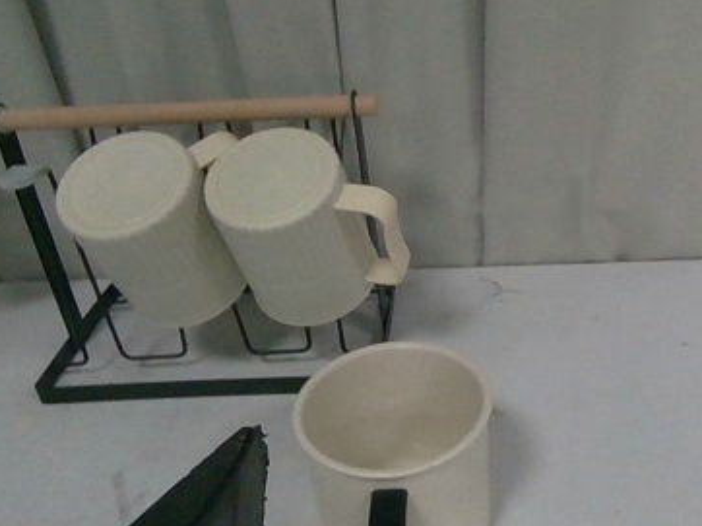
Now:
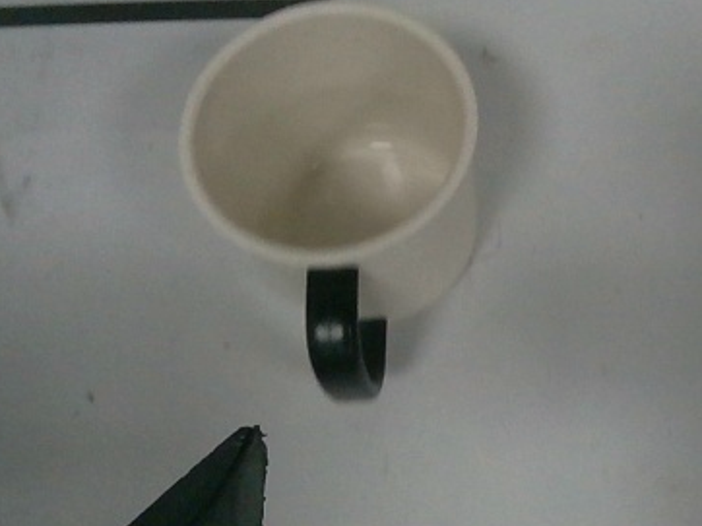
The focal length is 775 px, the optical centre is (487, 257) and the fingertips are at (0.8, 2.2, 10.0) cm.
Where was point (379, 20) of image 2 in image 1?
[429, 352]
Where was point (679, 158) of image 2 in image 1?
[643, 472]
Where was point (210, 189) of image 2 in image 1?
[309, 437]
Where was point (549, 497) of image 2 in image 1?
out of view
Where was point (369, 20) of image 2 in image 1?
[422, 352]
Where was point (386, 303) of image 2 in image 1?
out of view
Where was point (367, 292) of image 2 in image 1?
[411, 525]
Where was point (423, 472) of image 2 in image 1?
out of view
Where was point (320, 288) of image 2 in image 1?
[380, 505]
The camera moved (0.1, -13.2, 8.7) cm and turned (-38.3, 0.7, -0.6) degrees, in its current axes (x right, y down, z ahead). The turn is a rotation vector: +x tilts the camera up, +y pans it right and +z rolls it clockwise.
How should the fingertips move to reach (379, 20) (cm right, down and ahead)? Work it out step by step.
In image 1: (429, 352)
Lens distortion: small
Without the rotation = (429, 352) rotated by (38.3, -0.7, 0.6) degrees = (411, -215)
Shift in y = -215 − 20 = -235 px
Pixels from centre = -215 − 257 = -472 px
Depth = (focal length × move down − pixels from centre × move ahead) / shift = (775 × (-13.2) − (-472) × 8.7) / (-235) = (-10230 − (-4106.4)) / (-235) = -6123.6 / (-235) = 26.1 cm
Right of the camera = (x − centre x) × depth / focal length = (379 − 487) × 26.1 / 775 = -3.6 cm
Down from the camera = (y − centre y) × depth / focal length = (20 − 257) × 26.1 / 775 = -8.0 cm
From the fingertips = (right, down, depth) − fingertips = (-3.6, -8.0, 26.1) − (0.8, 2.2, 10.0) = (-4.4, -10.2, 16.1) cm
If I closed now, would that point be between the fingertips? no
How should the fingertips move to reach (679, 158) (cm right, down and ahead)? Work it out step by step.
In image 1: (643, 472)
Lens distortion: small
Without the rotation = (643, 472) rotated by (38.3, -0.7, 0.6) degrees = (640, -67)
Shift in y = -67 − 158 = -225 px
Pixels from centre = -67 − 257 = -324 px
Depth = (focal length × move down − pixels from centre × move ahead) / shift = (775 × (-13.2) − (-324) × 8.7) / (-225) = (-10230 − (-2818.8)) / (-225) = -7411.2 / (-225) = 32.9 cm
Right of the camera = (x − centre x) × depth / focal length = (679 − 487) × 32.9 / 775 = 8.2 cm
Down from the camera = (y − centre y) × depth / focal length = (158 − 257) × 32.9 / 775 = -4.2 cm
From the fingertips = (right, down, depth) − fingertips = (8.2, -4.2, 32.9) − (0.8, 2.2, 10.0) = (7.4, -6.4, 22.9) cm
If I closed now, would that point be between the fingertips? no
